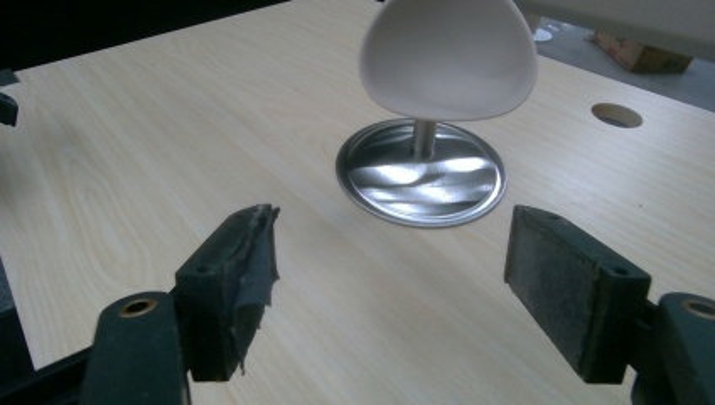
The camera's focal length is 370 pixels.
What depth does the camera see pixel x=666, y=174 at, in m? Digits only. 0.315
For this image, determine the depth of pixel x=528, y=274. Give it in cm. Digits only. 9.1
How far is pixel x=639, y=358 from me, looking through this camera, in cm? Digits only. 6.6
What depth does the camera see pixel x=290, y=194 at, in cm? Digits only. 30.0
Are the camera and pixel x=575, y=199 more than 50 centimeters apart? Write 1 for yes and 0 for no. 0
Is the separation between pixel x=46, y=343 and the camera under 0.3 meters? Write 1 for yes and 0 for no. 1
